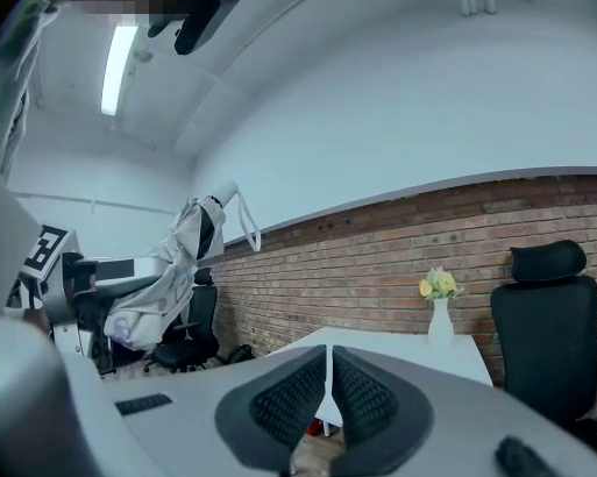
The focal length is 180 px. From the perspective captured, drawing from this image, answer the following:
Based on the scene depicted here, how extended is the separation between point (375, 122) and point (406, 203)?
1.562ft

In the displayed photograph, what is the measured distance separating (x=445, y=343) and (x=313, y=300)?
794 mm

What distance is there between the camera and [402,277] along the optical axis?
756mm

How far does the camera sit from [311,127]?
114.8 cm

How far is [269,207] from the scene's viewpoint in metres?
1.301

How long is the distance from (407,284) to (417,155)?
61.7 centimetres

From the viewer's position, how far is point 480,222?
1.786ft

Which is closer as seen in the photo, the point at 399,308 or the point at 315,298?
the point at 399,308

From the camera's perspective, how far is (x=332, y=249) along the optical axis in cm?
105.8

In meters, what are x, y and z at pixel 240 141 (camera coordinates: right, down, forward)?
(-0.670, -1.092, 1.884)

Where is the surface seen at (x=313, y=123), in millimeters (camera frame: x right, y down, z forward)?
(84, -802, 1137)

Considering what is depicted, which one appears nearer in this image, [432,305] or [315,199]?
[432,305]

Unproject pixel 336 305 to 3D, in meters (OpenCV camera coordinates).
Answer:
(0.224, 0.400, 0.981)

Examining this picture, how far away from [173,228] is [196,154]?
12.251 feet

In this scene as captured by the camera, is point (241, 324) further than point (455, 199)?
Yes

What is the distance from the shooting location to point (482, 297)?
0.489 m

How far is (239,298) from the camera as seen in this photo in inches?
68.43

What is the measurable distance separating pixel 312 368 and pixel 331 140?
116.3cm

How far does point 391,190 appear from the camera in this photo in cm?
72.6

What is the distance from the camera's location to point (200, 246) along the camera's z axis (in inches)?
8.71

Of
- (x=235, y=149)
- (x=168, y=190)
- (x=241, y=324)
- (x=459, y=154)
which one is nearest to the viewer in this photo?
(x=459, y=154)

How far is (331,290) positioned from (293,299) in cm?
33.2

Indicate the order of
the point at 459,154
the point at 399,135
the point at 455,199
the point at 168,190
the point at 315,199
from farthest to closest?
the point at 168,190
the point at 315,199
the point at 399,135
the point at 455,199
the point at 459,154
